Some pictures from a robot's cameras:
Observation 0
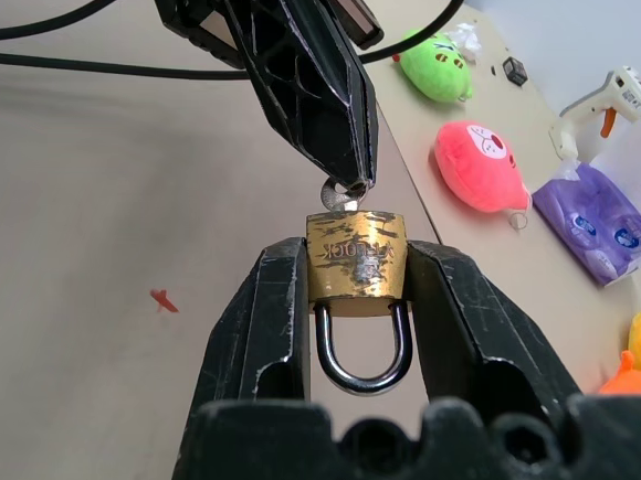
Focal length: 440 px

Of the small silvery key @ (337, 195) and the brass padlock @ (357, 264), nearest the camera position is the brass padlock.
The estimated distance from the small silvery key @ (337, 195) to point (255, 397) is 67 millimeters.
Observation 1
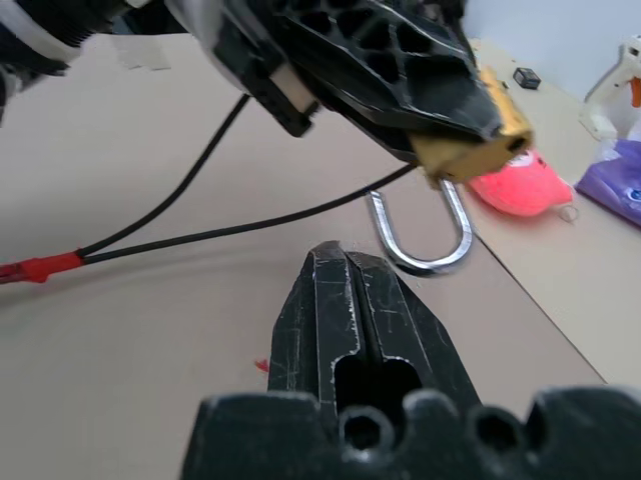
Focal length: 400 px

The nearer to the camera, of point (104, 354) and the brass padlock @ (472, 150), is the brass padlock @ (472, 150).
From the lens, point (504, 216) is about 390 millimeters away.
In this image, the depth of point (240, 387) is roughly 229 millimeters.
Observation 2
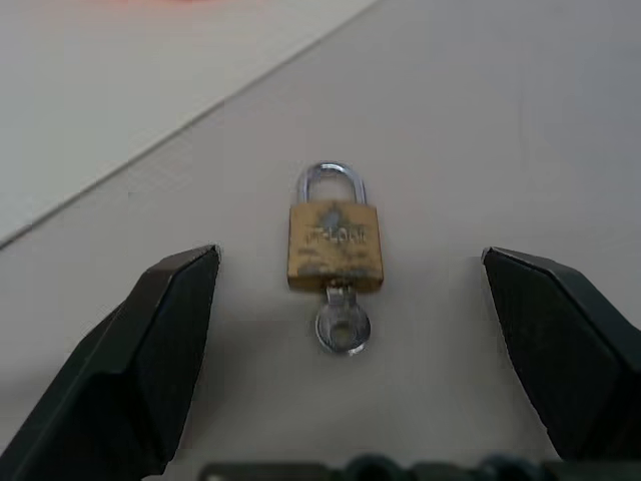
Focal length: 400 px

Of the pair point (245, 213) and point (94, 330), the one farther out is point (245, 213).
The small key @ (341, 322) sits 93 millimeters from the camera.
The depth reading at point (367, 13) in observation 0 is 163 millimeters.
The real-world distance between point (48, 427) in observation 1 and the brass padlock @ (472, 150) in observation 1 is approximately 236 millimeters.
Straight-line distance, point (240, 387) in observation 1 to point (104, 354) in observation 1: 82 millimeters.
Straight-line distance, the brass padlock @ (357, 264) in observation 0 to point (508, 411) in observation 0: 43 millimeters.
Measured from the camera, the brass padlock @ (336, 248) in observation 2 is 95 millimeters away.
